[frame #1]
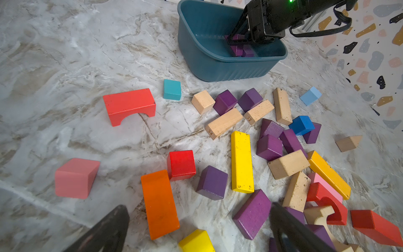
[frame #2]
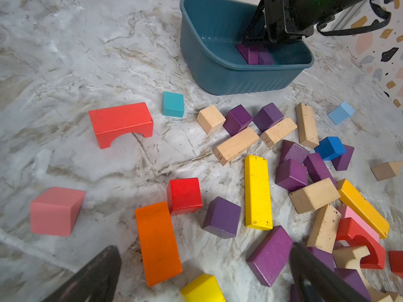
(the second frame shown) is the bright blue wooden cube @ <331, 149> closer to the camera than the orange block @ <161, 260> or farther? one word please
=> Farther.
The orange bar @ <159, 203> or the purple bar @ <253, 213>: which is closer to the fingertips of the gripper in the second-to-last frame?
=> The orange bar.
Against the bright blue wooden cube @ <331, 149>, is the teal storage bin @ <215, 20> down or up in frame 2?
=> Up.
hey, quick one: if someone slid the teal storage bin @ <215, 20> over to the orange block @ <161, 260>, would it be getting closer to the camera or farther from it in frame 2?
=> Closer.
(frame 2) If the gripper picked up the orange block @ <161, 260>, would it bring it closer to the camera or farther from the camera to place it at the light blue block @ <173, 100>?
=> Farther.
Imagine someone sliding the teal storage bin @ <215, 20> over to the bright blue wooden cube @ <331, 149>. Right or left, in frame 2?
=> Right.
